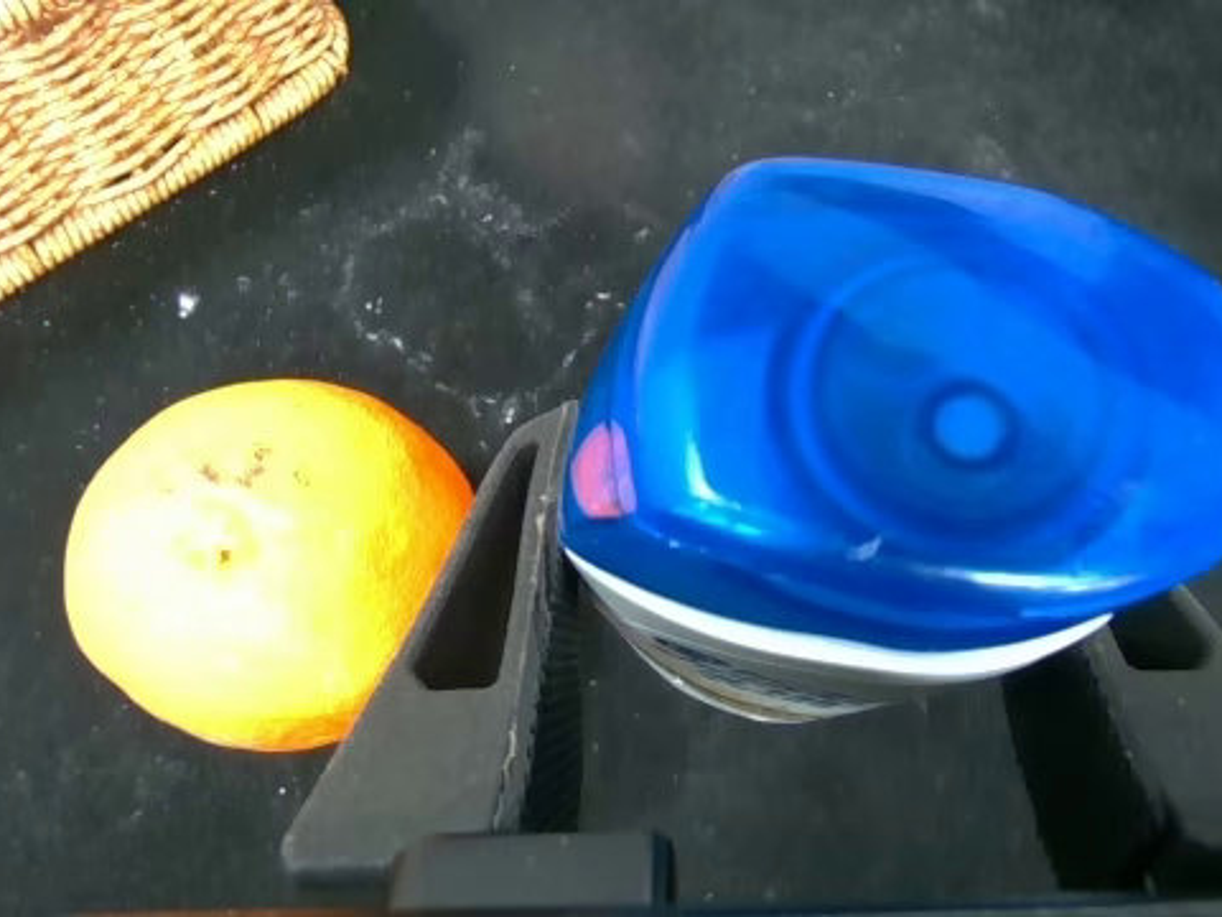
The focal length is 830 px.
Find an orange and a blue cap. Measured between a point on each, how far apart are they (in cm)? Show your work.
Orange: at (276, 505), depth ≈ 13.8 cm
Blue cap: at (920, 441), depth ≈ 6.3 cm
Gap across the image ≈ 8.9 cm
Depth gap = 13.8 − 6.3 = 7.5 cm
Total distance = √(gap across the image² + depth gap²) = √(8.9² + 7.5²) = 11.6 cm
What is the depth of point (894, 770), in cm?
20.4
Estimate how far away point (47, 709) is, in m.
0.18
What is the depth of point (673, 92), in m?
0.26
